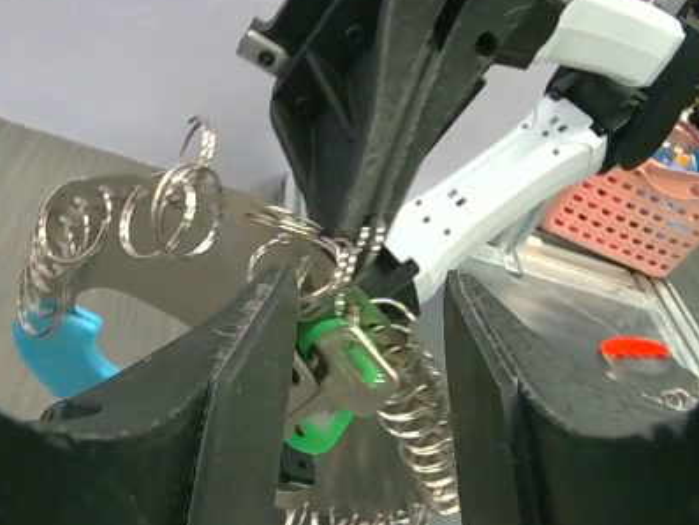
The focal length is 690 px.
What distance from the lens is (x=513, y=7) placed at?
203mm

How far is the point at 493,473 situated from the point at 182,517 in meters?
0.039

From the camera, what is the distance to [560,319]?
82.5cm

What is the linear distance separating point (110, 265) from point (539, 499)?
13.7 centimetres

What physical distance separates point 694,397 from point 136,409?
0.841m

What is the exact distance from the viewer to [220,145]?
31.52 inches

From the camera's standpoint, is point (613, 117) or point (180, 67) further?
point (180, 67)

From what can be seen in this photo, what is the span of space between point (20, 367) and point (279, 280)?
17.27 inches

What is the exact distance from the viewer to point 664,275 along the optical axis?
3.270 feet

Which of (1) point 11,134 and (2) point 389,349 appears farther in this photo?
(1) point 11,134

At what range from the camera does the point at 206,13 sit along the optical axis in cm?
70.4

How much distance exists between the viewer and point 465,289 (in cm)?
12.8

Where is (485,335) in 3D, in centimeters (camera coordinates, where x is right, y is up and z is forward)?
(2.0, -1.1, 10.3)

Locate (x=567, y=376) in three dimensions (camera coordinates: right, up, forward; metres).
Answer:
(0.028, -0.014, 0.087)

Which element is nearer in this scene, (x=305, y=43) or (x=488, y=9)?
(x=488, y=9)

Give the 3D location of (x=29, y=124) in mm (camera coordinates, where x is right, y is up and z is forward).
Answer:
(-339, 147, 732)

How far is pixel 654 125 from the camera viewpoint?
0.527 m

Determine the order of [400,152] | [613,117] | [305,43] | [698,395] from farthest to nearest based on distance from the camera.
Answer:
[698,395], [613,117], [305,43], [400,152]

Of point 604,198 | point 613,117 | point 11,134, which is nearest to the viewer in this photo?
point 613,117

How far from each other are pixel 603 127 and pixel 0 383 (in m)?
0.478

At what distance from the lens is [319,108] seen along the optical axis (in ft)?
0.764

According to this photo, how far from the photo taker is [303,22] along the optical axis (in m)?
0.233

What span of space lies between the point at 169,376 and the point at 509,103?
2.498 ft
